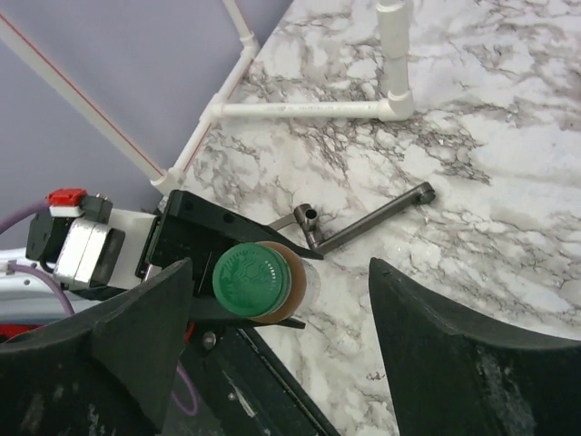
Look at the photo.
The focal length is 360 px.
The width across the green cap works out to 4.3 cm.
